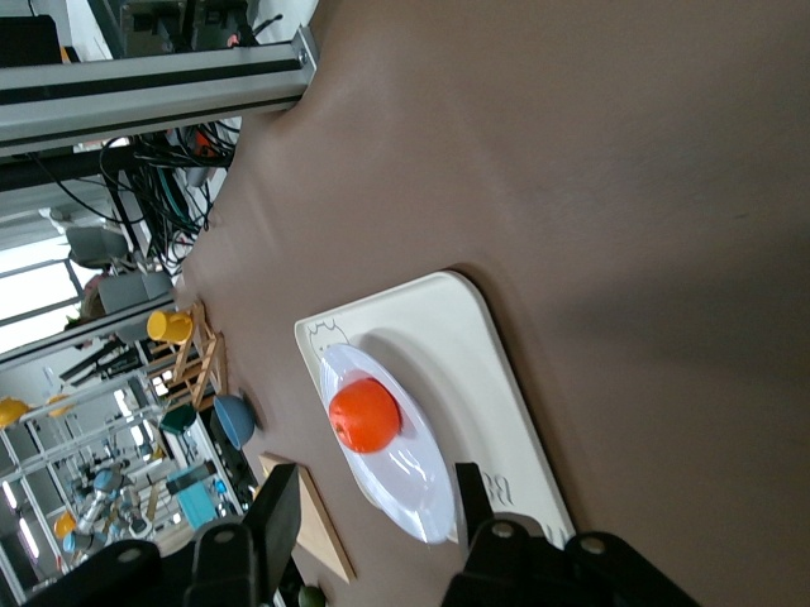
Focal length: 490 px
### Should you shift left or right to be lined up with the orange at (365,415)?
Left, that's it.

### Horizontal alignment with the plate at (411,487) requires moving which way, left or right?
Confirmed: right.

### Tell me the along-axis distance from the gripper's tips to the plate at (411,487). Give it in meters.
The plate at (411,487): 0.372m.

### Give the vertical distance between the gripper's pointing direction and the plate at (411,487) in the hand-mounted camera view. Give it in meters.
That's 0.192m down, gripper frame.

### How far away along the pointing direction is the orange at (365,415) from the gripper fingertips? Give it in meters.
0.308m ahead.

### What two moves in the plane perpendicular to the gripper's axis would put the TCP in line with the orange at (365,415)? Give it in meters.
It's 0.028m left and 0.084m down.

